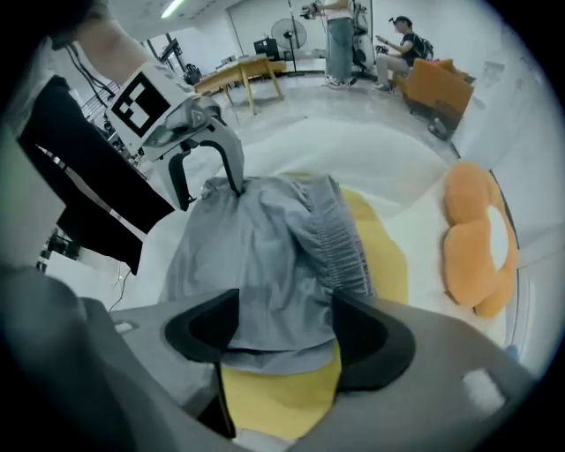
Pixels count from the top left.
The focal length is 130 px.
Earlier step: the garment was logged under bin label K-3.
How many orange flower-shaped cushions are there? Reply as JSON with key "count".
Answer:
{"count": 1}
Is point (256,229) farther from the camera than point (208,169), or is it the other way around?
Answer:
Point (208,169).
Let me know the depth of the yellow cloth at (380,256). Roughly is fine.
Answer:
14 cm.
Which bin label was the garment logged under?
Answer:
K-3
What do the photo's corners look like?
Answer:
Dark, from the fisheye lens
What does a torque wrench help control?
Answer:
How tightly a bolt is fastened
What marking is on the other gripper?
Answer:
It has a square black-and-white marker printed on it.
